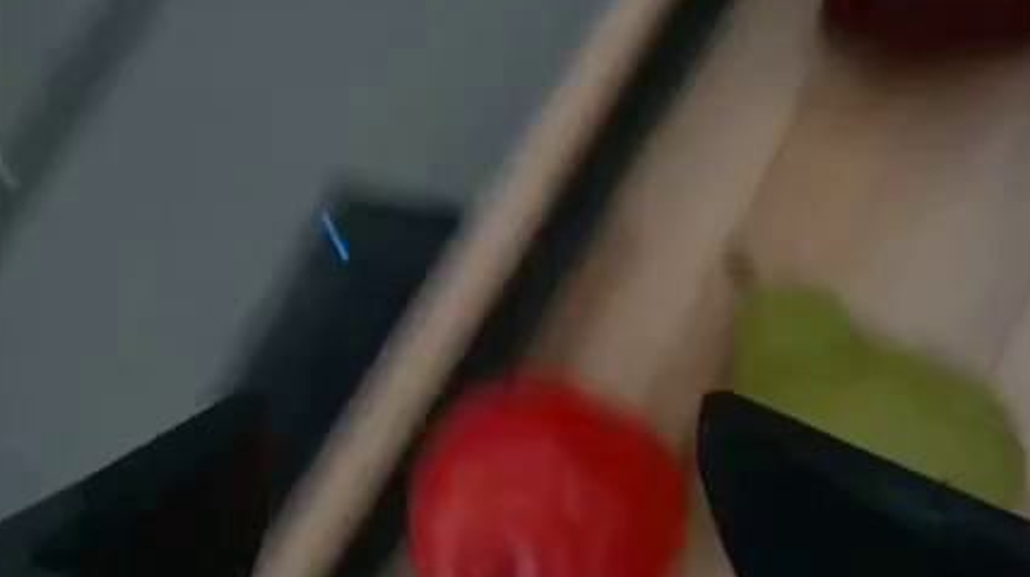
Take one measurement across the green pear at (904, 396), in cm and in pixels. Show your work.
Real span ≈ 8.6 cm
Endpoints: (737, 321), (1022, 450)
Span in the image = √((1022 − 737)² + (450 − 321)²) = 313 px
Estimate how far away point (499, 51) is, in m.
1.214
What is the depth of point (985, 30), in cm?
23.1
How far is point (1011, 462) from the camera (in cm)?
19.0
